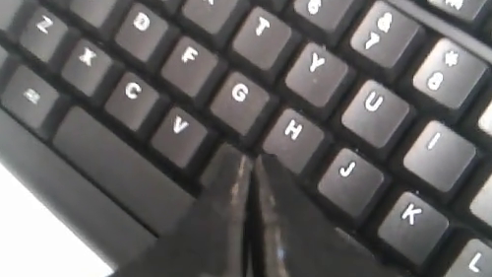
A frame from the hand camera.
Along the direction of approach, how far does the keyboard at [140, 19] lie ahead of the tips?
Around 4.7 centimeters.
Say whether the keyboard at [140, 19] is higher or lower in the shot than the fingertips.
Higher.
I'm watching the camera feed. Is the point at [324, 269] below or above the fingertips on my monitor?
Below.
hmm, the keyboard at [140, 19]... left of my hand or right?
Left.
